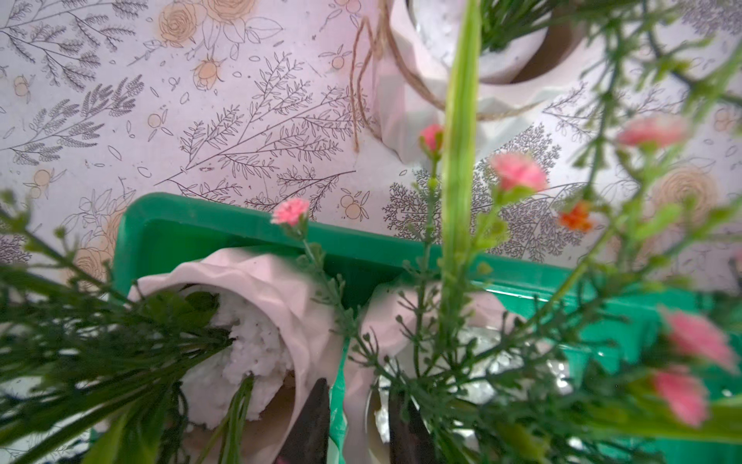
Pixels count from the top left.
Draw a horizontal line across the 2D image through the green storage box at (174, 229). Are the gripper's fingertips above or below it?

Below

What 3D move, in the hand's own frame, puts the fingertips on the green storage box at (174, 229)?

89 mm left; 37 mm up; 49 mm forward

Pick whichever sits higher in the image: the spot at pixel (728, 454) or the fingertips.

The fingertips

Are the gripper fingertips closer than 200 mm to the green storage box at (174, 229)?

Yep

